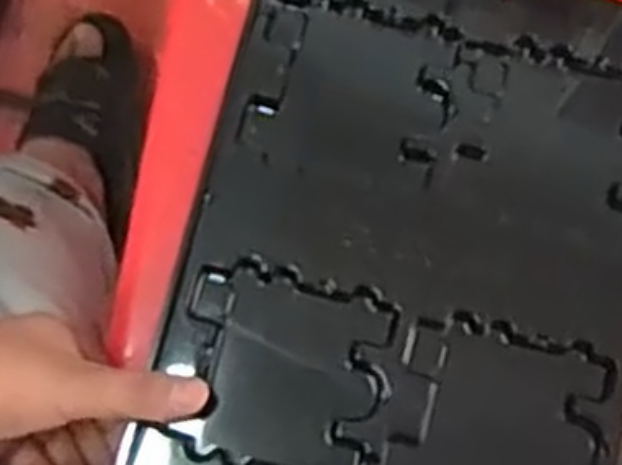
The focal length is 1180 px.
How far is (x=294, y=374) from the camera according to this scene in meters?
0.527

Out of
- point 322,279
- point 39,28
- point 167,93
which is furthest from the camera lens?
point 39,28

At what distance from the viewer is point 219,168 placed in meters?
0.547

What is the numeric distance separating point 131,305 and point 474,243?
172 millimetres

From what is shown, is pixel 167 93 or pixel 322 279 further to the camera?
pixel 167 93

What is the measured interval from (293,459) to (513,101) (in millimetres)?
197

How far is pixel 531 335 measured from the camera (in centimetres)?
52.8

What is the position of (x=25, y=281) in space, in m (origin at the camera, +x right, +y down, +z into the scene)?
(-0.155, 0.027, 0.641)

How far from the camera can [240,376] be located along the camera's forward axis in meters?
0.524

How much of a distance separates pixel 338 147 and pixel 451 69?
66 millimetres

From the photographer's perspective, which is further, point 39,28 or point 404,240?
point 39,28

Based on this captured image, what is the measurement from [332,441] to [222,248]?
0.100 meters

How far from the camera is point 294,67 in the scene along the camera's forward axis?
0.562 m

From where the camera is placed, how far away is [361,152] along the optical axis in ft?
1.809

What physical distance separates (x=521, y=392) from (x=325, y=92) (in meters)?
0.167

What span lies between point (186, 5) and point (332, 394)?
22.0cm

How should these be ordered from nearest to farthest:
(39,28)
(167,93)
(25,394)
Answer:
(25,394), (167,93), (39,28)

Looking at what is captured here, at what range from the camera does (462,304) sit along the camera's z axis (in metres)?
0.531

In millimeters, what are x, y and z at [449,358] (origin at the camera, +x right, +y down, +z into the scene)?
(63, 57, 529)

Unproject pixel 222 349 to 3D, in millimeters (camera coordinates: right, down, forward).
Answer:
(-39, 52, 526)

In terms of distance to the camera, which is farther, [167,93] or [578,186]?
[167,93]

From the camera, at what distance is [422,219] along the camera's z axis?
0.541 metres

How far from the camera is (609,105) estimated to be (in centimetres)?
56.2
